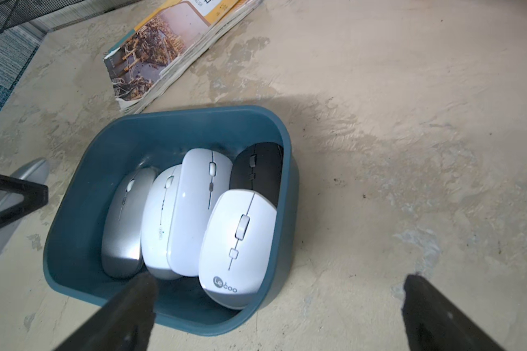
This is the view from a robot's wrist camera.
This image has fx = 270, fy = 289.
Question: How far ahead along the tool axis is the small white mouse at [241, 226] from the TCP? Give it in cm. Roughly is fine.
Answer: Looks like 9 centimeters.

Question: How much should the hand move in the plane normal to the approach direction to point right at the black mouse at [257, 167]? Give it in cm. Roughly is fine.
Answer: To center the black mouse at [257, 167] on the tool axis, the gripper moves 2 centimeters left and 5 centimeters down.

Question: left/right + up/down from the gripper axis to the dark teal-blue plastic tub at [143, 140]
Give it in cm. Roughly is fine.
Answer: The in-plane displacement from the gripper axis to the dark teal-blue plastic tub at [143, 140] amounts to 17 centimeters left and 6 centimeters down.

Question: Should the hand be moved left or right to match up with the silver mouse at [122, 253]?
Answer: For the silver mouse at [122, 253], it's left.

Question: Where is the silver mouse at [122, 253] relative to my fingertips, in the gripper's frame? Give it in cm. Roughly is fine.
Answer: In the end effector's own frame, reaching the silver mouse at [122, 253] takes a move of 17 centimeters left, 14 centimeters down and 14 centimeters forward.

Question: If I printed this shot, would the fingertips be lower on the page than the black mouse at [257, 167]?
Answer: Yes.

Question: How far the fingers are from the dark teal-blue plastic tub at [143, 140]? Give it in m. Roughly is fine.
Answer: Around 0.29 meters to the dark teal-blue plastic tub at [143, 140].

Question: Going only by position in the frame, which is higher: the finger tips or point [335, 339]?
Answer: The finger tips are higher in the frame.

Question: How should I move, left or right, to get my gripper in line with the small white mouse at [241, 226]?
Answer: From what I can see, left.

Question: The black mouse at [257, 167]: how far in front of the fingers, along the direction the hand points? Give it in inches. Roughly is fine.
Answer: About 6 inches, forward only.

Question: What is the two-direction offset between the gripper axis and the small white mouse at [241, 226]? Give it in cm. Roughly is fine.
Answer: To line the gripper up with the small white mouse at [241, 226] in its own frame, it should move 3 centimeters left and 6 centimeters down.

